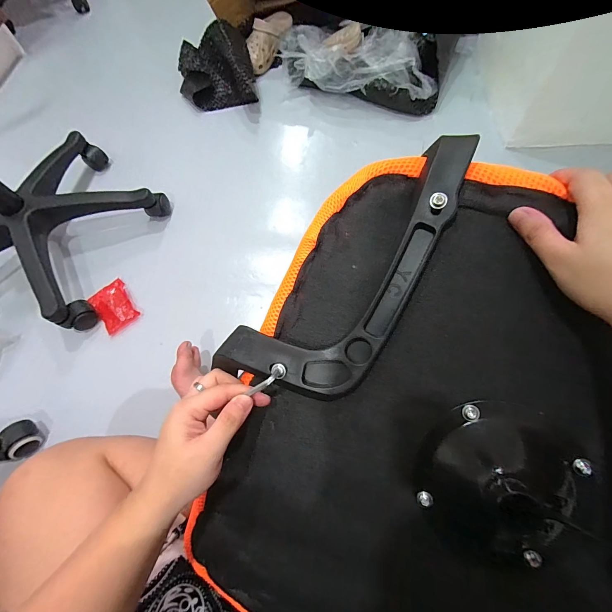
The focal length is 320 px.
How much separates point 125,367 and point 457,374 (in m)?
0.58

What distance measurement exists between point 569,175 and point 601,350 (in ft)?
0.43

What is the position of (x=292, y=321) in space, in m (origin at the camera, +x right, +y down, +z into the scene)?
(-0.012, 0.014, 0.293)

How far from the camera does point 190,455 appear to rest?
0.779 feet

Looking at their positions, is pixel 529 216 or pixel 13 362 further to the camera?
pixel 13 362

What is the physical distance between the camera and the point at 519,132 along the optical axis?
0.77 metres

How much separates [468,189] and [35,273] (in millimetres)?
710

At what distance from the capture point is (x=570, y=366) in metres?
0.24

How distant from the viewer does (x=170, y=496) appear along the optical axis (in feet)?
0.77

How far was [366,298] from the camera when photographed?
276mm

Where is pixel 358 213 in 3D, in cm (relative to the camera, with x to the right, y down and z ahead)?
(4.7, -8.2, 28.0)

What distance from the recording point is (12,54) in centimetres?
104.1

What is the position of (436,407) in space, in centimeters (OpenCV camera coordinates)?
(10.8, 8.4, 26.2)

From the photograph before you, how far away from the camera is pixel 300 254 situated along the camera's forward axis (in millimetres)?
295

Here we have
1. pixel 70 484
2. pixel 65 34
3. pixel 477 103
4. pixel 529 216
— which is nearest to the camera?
pixel 529 216

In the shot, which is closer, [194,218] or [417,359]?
[417,359]

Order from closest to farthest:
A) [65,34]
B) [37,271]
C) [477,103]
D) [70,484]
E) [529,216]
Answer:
[529,216] → [70,484] → [37,271] → [477,103] → [65,34]

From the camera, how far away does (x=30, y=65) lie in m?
1.04

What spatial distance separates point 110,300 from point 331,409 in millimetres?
558

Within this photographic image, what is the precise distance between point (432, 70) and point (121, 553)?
3.648ft

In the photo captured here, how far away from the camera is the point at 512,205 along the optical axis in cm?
24.7

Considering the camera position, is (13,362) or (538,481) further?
(13,362)

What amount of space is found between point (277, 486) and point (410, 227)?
0.26 meters
